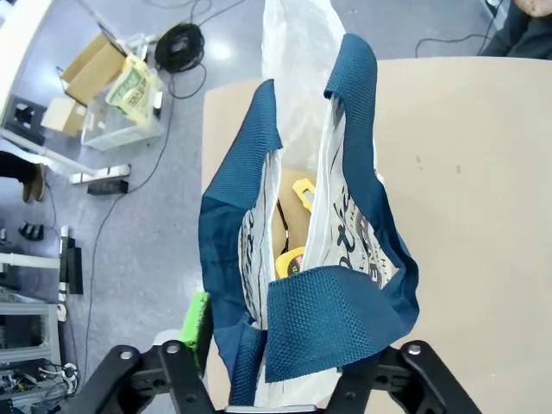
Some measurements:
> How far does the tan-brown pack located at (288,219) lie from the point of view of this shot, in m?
Roughly 0.412 m.
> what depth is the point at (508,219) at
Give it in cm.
Roughly 36.0 cm.
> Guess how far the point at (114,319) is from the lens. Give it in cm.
Roughly 152.6 cm.
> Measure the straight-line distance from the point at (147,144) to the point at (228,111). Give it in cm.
Roughly 136.9 cm.
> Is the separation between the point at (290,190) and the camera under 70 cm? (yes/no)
Yes.
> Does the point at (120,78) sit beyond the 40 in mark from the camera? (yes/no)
Yes.
